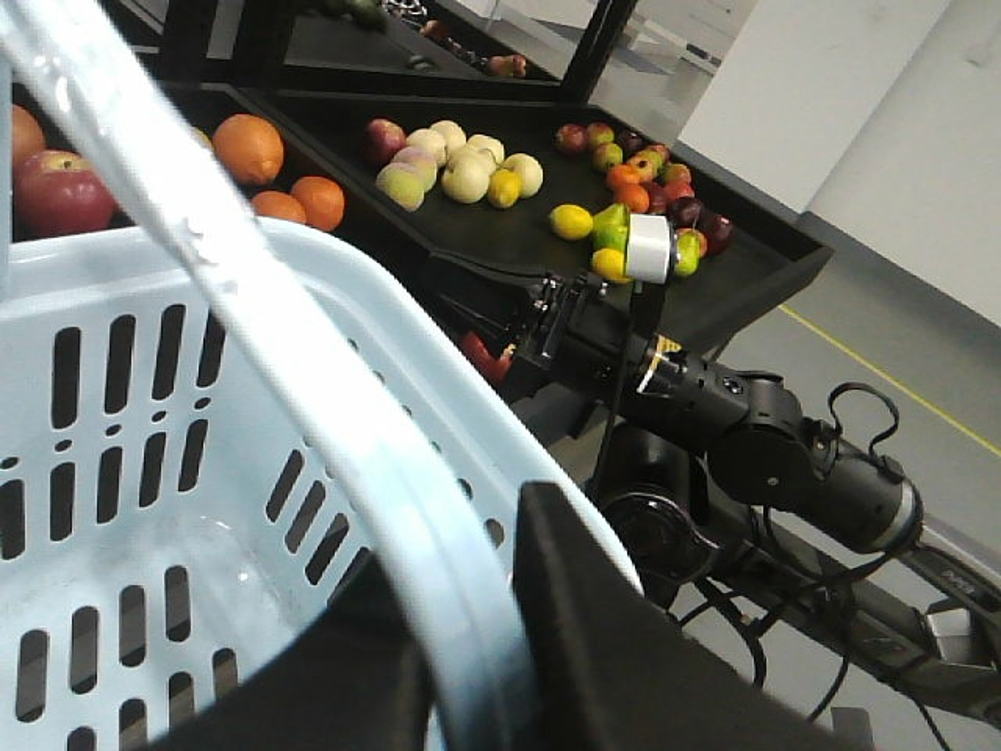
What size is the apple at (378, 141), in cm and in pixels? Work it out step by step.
Physical size ≈ 7.5 cm
Edge pixels: (363, 156), (396, 125)
Size in the image = √((396 − 363)² + (156 − 125)²) = 45 px
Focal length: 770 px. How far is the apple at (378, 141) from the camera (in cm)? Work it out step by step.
Distance = focal length × physical size ÷ size in the image = 770 × 7.5 ÷ 45 = 128.3 cm
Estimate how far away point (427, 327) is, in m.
0.259
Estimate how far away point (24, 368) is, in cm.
24.7
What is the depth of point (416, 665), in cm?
7.5
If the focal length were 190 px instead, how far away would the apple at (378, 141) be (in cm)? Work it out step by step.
Distance = focal length × physical size ÷ size in the image = 190 × 7.5 ÷ 45 = 31.7 cm
